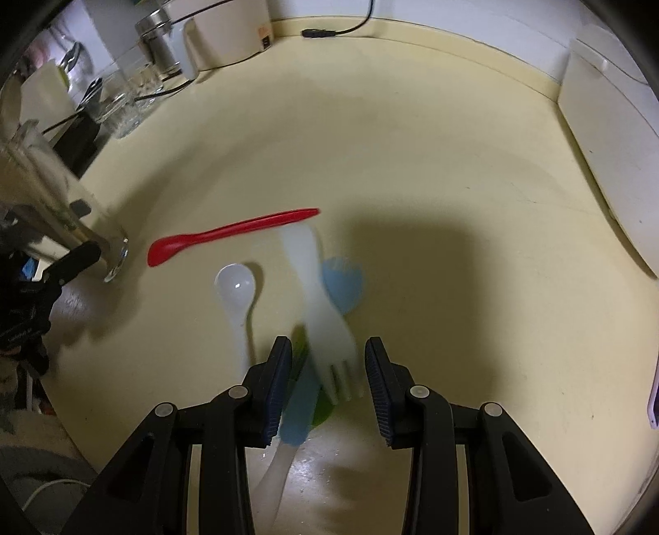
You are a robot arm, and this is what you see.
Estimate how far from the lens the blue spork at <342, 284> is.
The depth is 5.8 in.
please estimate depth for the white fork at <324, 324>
I'd say 5.5 in.
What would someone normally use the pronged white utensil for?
It is normally used for picking up food to eat.
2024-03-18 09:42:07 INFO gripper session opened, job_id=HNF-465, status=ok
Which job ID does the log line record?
The log line records the job ID HNF-465.
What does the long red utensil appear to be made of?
It appears to be made of plastic.
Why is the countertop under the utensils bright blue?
It isn't blue; it's pale yellow.
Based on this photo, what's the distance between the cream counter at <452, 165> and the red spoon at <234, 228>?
Just about 6.9 in.
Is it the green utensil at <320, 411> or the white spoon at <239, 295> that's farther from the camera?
The white spoon, I'd say.
